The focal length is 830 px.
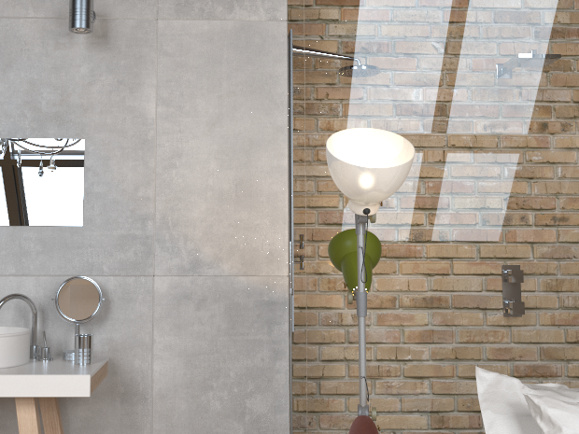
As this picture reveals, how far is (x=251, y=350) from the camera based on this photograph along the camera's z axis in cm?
356

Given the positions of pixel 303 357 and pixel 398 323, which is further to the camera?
pixel 303 357

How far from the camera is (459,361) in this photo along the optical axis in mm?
3004

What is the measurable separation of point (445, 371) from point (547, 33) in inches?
50.8

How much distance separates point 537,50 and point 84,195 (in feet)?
6.30

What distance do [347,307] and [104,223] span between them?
1179 mm

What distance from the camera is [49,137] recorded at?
352 cm

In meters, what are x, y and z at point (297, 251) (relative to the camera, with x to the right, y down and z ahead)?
(0.04, 0.17, 4.02)

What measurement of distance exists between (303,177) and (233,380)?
1061 millimetres

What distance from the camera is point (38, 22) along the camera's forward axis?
3540 millimetres

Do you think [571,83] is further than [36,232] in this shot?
No

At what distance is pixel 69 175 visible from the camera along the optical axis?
351 cm

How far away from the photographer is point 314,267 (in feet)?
9.75

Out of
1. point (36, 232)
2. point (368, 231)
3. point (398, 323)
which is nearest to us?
point (368, 231)

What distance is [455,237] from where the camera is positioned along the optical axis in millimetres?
3024

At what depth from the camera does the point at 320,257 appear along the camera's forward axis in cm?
297

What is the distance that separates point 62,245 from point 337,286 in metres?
1.26

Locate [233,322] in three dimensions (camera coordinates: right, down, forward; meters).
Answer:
(-0.24, 0.45, 3.56)

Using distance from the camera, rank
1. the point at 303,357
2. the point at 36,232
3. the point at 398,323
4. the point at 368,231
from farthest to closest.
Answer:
the point at 303,357 → the point at 36,232 → the point at 398,323 → the point at 368,231

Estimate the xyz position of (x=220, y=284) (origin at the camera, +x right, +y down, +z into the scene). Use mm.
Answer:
(-295, 287, 3562)

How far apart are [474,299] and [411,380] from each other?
37 cm

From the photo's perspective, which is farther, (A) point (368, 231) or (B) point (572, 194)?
(B) point (572, 194)

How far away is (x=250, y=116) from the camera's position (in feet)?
11.9
